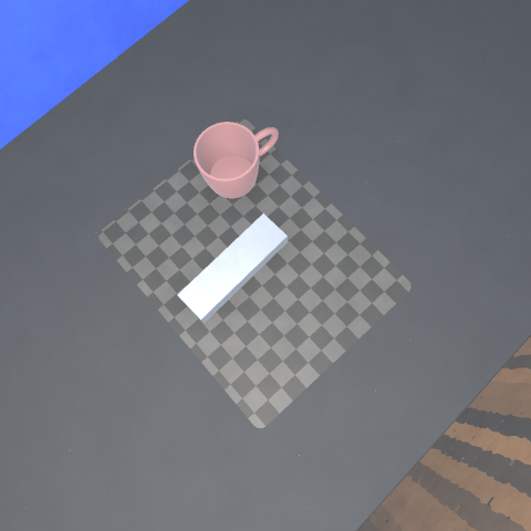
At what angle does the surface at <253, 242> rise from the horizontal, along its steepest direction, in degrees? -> 0
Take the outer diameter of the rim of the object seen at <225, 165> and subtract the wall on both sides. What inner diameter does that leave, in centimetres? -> 8.1
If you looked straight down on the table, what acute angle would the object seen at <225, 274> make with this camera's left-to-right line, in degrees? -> 45
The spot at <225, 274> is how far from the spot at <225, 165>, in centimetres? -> 17.9
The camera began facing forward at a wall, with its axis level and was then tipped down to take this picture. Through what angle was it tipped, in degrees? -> 76
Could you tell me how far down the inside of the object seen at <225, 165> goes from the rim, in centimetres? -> 7.3
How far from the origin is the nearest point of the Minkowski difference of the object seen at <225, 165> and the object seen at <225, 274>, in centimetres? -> 4.5
